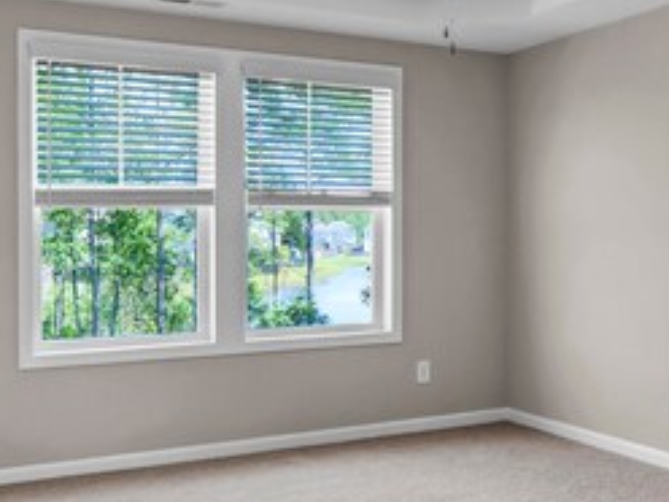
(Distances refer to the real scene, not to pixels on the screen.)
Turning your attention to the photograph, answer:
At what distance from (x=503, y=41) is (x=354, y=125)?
1.00m

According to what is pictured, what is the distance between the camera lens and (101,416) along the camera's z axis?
5.18 metres

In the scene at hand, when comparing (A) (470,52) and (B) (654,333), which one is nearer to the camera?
(B) (654,333)

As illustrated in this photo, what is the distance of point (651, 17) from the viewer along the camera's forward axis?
4969 millimetres

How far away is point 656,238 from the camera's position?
4950mm

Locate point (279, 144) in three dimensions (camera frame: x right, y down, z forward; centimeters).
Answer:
(-29, -59, 563)

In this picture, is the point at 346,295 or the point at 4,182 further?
the point at 346,295

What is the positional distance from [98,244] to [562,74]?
106 inches

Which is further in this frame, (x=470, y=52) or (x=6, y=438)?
(x=470, y=52)

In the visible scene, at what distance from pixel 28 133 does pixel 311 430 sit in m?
2.14

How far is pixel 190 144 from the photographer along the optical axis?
5.39 m

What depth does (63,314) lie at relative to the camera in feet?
17.1

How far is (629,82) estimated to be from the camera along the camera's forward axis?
512cm

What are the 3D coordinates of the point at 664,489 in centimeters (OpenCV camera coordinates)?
(152, 110, 446)

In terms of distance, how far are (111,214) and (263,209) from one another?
80cm

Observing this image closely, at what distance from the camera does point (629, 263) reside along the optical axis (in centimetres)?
514

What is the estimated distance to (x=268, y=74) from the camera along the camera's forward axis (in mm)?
5546

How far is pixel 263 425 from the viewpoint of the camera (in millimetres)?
5543

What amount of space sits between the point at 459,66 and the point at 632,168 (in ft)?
4.57

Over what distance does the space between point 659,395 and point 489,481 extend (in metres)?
1.00

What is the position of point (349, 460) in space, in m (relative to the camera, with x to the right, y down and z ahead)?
(0.09, 1.09, 5.24)
